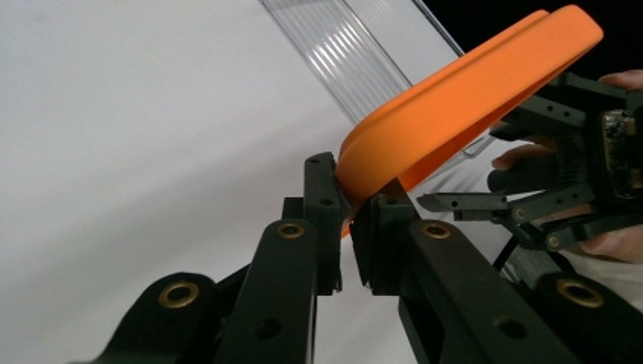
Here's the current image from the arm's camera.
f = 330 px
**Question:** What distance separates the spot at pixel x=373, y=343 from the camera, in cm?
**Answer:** 23.3 cm

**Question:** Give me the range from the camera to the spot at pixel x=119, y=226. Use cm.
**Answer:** 19.5 cm

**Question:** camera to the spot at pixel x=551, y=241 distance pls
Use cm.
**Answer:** 16.9 cm

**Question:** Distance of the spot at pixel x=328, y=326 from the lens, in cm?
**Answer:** 22.4 cm

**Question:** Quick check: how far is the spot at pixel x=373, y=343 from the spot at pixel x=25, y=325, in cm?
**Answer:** 20.1 cm

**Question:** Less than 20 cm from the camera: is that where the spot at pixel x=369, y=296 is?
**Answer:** no

